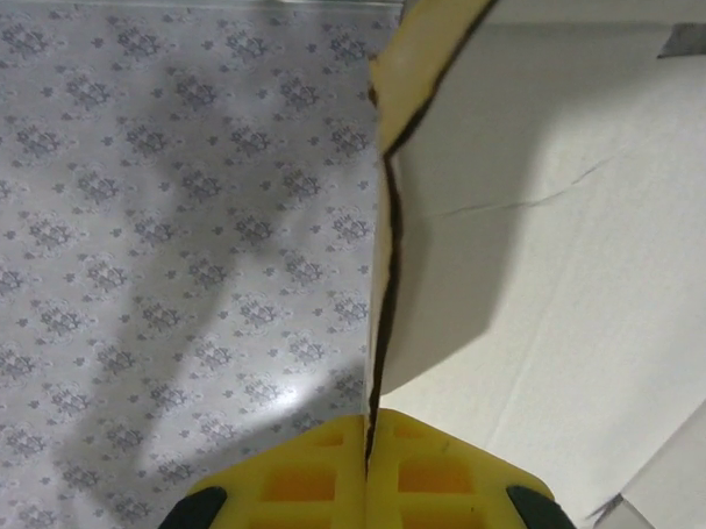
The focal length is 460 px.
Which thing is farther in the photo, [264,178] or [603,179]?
[264,178]

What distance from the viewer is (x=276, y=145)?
0.597m

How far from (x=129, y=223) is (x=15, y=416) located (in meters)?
0.312

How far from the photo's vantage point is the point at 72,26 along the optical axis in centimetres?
54.8

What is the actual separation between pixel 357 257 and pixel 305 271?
0.075 metres

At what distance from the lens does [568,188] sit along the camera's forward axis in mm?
151

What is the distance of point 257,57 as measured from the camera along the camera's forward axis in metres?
0.575

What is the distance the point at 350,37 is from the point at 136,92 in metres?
0.279

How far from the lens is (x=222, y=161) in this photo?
0.593 m

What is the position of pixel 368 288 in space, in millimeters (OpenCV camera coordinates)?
(21, 34, 643)

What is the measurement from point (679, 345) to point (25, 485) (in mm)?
799

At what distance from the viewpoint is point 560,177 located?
14.8cm

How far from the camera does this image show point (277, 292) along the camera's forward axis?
0.630 m

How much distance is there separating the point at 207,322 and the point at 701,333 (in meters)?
0.565

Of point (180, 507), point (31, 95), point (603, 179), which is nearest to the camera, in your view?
point (180, 507)

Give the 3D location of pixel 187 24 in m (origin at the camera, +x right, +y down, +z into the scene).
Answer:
(-0.204, -0.296, 0.560)

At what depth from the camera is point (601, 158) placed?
14.8 cm

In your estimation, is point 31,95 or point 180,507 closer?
point 180,507

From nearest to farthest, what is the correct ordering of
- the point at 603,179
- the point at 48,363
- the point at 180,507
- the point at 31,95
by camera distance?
1. the point at 180,507
2. the point at 603,179
3. the point at 31,95
4. the point at 48,363

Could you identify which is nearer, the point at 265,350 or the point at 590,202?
the point at 590,202

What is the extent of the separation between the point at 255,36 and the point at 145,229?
0.934 ft

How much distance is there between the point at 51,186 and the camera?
0.577 metres

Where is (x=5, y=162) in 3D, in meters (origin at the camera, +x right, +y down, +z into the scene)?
(-0.433, -0.127, 0.567)
